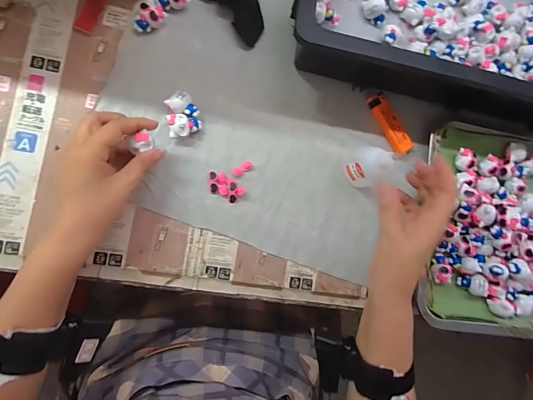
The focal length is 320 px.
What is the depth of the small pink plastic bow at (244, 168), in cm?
36.6
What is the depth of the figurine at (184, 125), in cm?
34.9
